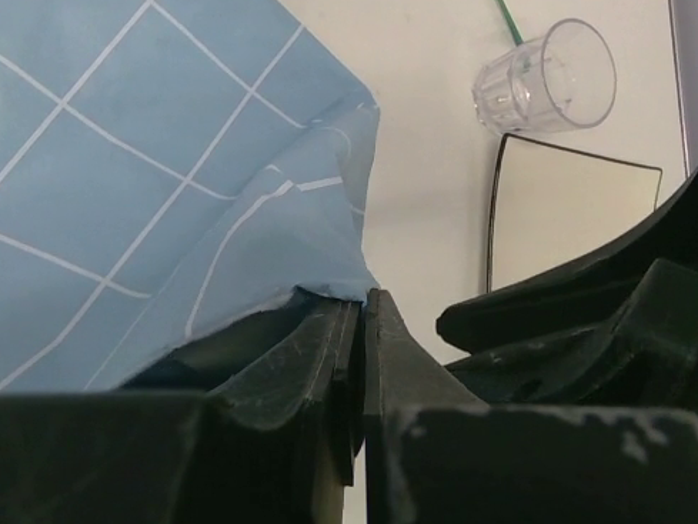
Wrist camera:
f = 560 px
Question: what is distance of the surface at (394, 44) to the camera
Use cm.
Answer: 43.2 centimetres, roughly.

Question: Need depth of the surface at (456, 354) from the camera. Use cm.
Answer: Estimated at 45.7 centimetres.

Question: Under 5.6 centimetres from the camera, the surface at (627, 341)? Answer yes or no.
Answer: no

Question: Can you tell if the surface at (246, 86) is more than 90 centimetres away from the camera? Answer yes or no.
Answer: no

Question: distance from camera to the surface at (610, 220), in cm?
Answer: Roughly 54.2 centimetres from the viewpoint.

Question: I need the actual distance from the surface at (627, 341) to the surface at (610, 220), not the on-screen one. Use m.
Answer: The distance is about 0.506 metres.

